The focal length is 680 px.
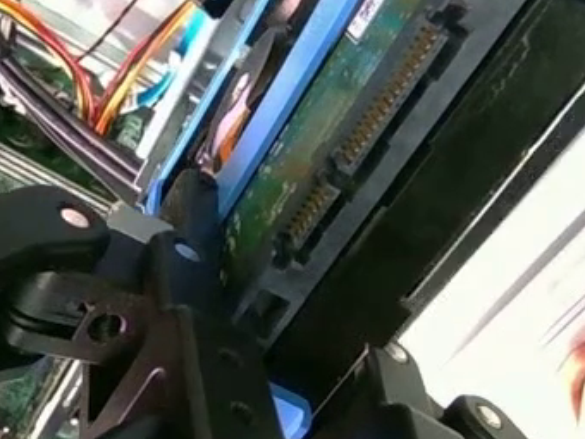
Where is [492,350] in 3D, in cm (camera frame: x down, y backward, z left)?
(8.3, -44.3, -12.5)

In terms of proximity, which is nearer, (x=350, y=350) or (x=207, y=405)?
(x=207, y=405)

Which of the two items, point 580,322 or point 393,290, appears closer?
point 393,290

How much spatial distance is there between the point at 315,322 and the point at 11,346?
0.053 meters

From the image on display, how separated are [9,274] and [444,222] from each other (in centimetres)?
6.9

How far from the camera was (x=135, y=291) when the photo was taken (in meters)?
0.108

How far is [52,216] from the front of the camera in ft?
0.345

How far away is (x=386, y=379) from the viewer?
11.5 centimetres

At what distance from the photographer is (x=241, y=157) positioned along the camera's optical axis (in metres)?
0.149

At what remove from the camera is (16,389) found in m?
0.426

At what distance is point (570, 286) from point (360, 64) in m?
0.349

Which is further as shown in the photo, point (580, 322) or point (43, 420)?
point (580, 322)

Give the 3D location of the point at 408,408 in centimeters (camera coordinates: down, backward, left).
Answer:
(2.9, -10.3, -1.7)

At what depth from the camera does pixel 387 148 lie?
0.367 ft

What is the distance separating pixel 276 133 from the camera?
140 millimetres

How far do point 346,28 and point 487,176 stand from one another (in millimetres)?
39

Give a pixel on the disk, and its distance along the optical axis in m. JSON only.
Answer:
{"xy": [375, 98], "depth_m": 0.112}

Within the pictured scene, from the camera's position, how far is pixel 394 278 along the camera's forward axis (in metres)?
0.119
